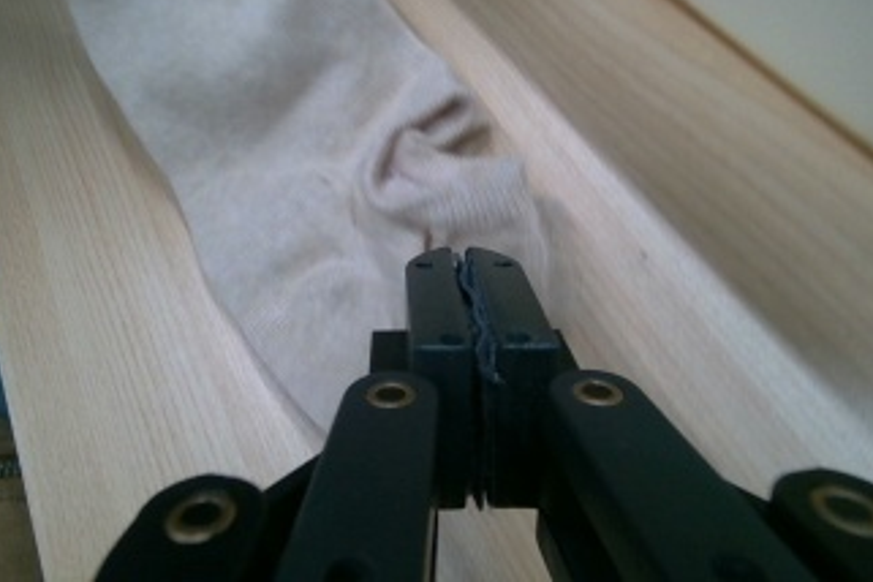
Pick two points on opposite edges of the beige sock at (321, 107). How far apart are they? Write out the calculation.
Actual size: about 8.3 cm
Endpoints: (179, 202), (417, 44)
Size in the image = sqrt((417 - 179)^2 + (202 - 44)^2) = 286 px
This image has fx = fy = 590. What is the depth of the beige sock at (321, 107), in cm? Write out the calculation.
Depth = focal length * actual size / size in the image = 590 * 8.3 / 286 = 17.1 cm
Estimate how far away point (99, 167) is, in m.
0.187
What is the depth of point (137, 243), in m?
0.171
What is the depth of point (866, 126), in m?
0.125
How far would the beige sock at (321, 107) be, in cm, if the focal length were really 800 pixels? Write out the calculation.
Depth = focal length * actual size / size in the image = 800 * 8.3 / 286 = 23.2 cm
